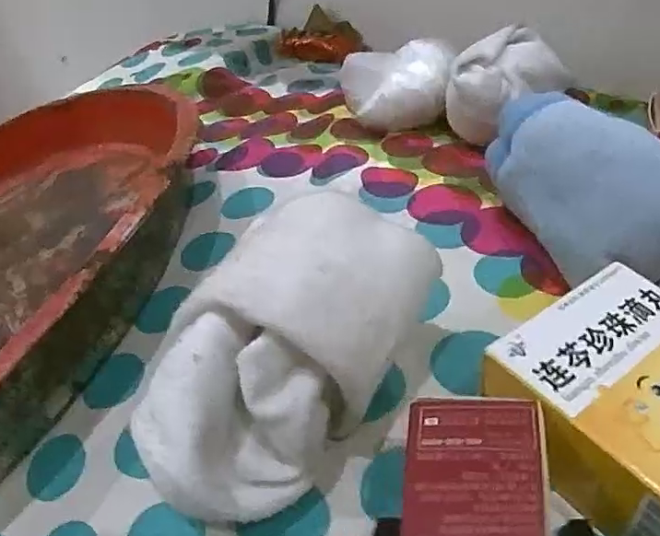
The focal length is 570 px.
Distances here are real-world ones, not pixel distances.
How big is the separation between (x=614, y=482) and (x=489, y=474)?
0.028 metres

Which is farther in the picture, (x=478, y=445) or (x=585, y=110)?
(x=585, y=110)

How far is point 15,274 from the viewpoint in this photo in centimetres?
25.6

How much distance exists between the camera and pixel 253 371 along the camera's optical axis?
12.3cm

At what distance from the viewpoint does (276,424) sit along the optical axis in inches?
4.82

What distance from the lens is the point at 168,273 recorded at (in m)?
0.225

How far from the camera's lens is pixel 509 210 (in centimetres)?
20.1

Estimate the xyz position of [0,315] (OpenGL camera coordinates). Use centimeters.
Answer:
(-15.5, -1.2, -23.2)

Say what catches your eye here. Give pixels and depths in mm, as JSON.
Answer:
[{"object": "red box", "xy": [476, 530], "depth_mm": 91}]

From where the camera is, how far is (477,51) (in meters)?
0.237

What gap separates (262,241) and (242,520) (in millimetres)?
67

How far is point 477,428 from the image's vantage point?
107mm

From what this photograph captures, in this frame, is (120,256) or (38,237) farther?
(38,237)

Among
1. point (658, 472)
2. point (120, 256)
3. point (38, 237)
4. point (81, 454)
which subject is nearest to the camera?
point (658, 472)

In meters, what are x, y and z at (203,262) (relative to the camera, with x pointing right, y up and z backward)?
(-0.051, 0.003, -0.226)

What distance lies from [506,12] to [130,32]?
0.438m

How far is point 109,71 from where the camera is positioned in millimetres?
417
